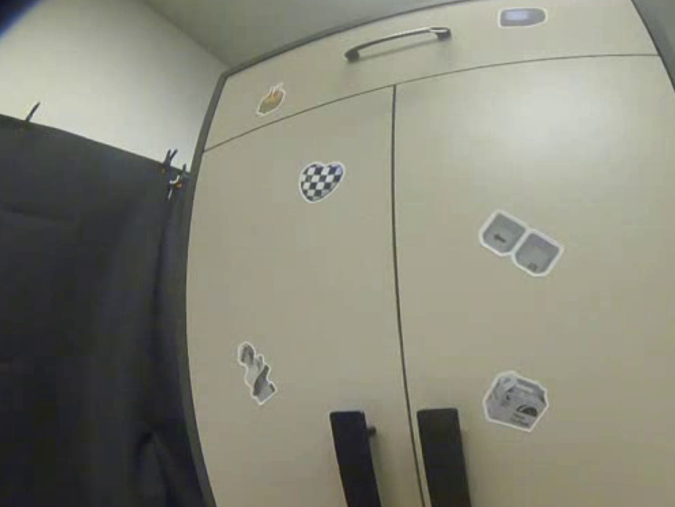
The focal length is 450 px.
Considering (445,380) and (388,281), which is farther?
(388,281)

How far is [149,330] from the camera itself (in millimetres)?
1107

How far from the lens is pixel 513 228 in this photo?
1.021 feet

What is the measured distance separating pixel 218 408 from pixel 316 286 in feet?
0.587

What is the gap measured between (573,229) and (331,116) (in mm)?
284

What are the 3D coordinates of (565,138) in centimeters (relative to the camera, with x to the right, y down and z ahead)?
(17.1, -11.5, 31.2)

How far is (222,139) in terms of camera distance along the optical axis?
0.541 metres

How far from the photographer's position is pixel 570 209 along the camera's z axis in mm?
292

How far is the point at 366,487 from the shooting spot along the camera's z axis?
0.290 metres

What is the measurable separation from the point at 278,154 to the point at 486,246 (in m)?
0.264

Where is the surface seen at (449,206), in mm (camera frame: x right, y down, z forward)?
(87, -44, 345)

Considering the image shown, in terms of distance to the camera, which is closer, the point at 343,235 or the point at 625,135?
the point at 625,135

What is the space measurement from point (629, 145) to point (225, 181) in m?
0.415

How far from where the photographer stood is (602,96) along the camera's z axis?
30.8 cm

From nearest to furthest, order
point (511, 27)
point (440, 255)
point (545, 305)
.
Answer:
1. point (545, 305)
2. point (440, 255)
3. point (511, 27)

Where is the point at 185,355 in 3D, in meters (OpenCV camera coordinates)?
(-0.177, 0.112, 0.464)

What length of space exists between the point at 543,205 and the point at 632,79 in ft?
0.544

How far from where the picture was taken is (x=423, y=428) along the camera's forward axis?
277mm

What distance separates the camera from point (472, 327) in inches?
12.01

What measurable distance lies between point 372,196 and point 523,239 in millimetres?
141

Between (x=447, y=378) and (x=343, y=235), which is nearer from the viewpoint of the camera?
(x=447, y=378)

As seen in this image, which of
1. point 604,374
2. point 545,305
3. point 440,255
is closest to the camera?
point 604,374

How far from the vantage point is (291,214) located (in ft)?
1.410
